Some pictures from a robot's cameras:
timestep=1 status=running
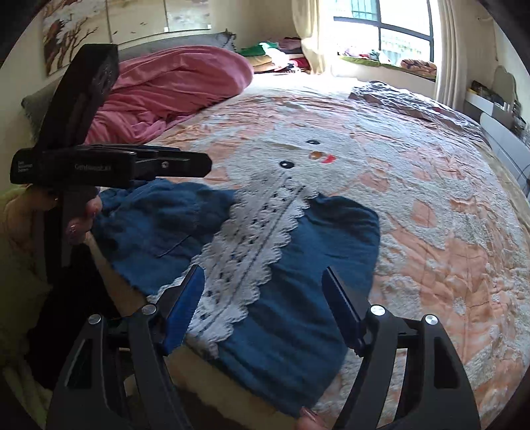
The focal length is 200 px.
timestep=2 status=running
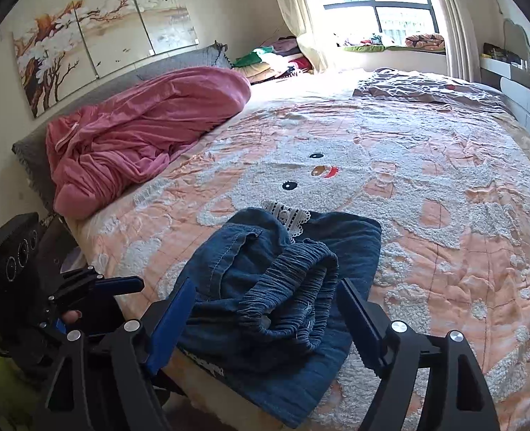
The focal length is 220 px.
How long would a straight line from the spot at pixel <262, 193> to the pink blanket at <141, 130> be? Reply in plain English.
A string stretched from the spot at pixel <262, 193> to the pink blanket at <141, 130> would measure 637 mm.
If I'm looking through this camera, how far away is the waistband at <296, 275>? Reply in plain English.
From where the picture was taken, the waistband at <296, 275> is about 174 mm away.
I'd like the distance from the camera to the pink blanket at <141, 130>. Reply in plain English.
From the lens, the pink blanket at <141, 130> is about 712 mm away.
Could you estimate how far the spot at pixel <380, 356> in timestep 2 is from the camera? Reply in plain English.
Looking through the camera, the spot at pixel <380, 356> in timestep 2 is about 63 mm away.
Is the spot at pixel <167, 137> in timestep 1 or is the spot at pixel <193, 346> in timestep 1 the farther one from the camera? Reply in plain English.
From the camera's viewpoint, the farther of the spot at pixel <167, 137> in timestep 1 and the spot at pixel <193, 346> in timestep 1 is the spot at pixel <167, 137> in timestep 1.
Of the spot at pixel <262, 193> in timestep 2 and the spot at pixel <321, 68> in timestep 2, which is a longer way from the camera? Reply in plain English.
For the spot at pixel <262, 193> in timestep 2 versus the spot at pixel <321, 68> in timestep 2, the deeper object is the spot at pixel <321, 68> in timestep 2.
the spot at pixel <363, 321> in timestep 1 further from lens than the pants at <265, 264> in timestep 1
No
